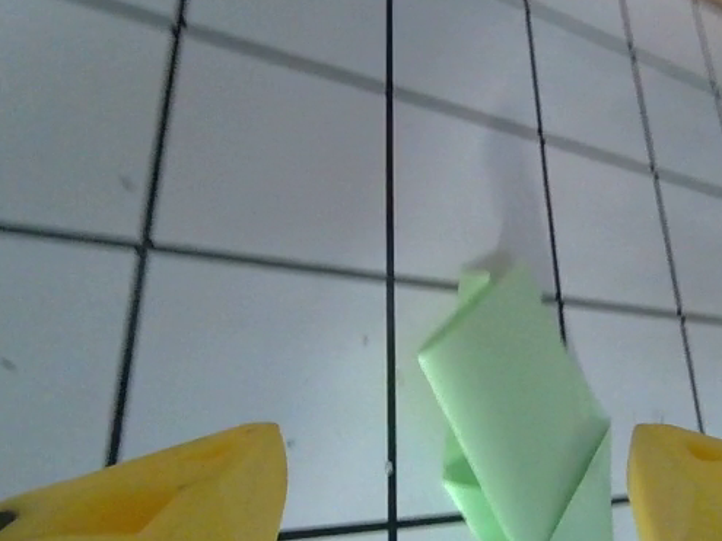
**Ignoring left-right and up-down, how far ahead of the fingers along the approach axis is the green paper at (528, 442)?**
Around 13 centimeters to go.

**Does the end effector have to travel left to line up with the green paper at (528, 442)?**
no

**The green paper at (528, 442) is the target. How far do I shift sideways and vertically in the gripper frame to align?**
Go 4 centimeters to the right and 13 centimeters down.

